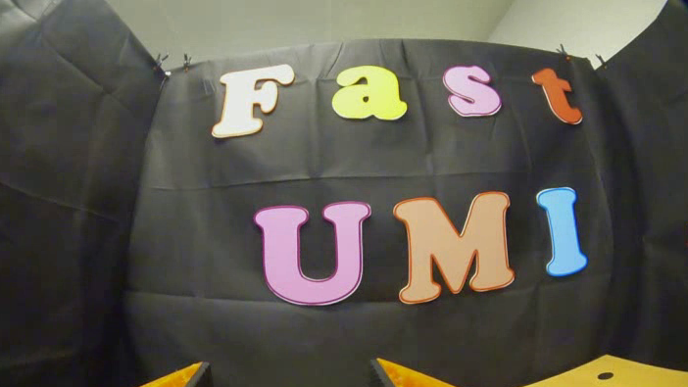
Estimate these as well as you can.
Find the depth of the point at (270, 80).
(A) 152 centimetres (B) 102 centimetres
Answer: (B) 102 centimetres
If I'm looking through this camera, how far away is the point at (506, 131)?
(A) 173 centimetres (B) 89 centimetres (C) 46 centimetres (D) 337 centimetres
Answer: (B) 89 centimetres
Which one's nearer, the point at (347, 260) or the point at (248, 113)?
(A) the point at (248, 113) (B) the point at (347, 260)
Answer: (B) the point at (347, 260)
